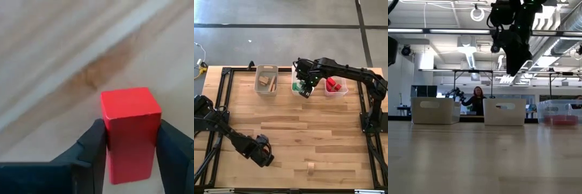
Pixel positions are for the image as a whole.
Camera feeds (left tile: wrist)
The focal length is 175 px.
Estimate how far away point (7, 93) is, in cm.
10.1
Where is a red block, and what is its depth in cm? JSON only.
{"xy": [130, 108], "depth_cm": 9.2}
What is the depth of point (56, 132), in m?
0.110
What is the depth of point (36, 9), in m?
0.095
